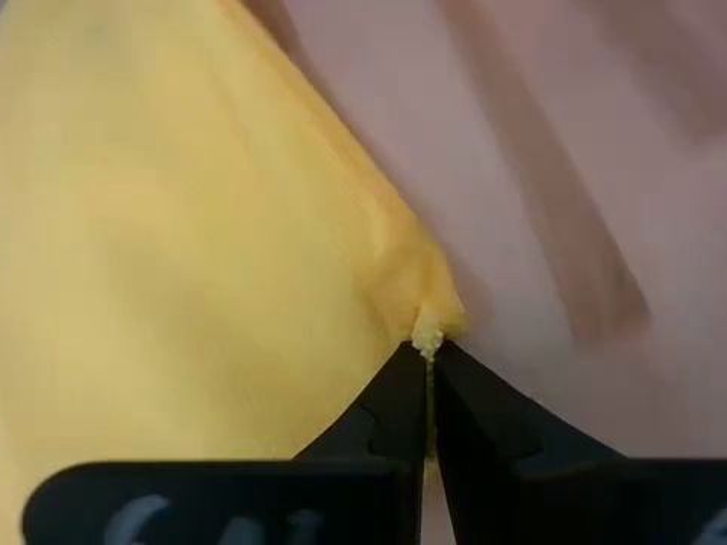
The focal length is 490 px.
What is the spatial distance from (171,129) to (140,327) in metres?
0.058

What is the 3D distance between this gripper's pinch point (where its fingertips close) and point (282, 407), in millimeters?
38

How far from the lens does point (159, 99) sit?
144mm

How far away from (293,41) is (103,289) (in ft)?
0.298

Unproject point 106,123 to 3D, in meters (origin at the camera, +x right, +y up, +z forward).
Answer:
(-0.079, 0.046, 0.152)

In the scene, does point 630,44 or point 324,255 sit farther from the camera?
point 324,255

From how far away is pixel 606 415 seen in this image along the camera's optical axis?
9.2 centimetres

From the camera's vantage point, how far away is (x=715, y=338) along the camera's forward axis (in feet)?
0.281

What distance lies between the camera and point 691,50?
9.0cm

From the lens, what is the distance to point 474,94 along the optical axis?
0.107 m

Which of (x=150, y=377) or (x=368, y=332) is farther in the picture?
(x=150, y=377)

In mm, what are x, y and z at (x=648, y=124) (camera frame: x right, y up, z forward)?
(55, 28, 92)

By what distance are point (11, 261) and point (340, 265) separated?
0.406ft

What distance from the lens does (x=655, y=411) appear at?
3.51 inches

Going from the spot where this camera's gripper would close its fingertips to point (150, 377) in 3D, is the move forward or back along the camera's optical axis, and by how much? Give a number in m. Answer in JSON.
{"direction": "forward", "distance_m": 0.030}

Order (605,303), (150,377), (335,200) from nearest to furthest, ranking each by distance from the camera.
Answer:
(605,303), (335,200), (150,377)

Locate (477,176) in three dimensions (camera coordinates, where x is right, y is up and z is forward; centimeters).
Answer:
(2.5, 2.1, 10.6)

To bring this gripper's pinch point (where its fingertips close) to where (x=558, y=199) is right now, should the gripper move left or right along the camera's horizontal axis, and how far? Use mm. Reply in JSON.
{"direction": "right", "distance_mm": 26}

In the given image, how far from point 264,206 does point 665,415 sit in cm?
10.0

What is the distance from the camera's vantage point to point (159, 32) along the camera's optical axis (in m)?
0.145

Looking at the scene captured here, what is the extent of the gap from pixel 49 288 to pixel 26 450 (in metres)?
0.052

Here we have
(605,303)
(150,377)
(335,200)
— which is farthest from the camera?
(150,377)

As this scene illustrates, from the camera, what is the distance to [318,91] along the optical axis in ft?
0.405

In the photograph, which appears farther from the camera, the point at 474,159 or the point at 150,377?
the point at 150,377

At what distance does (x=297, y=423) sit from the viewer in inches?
4.72

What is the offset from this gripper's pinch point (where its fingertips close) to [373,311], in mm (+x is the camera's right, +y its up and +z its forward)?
(-11, 11, 4)

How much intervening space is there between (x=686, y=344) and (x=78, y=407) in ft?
0.529
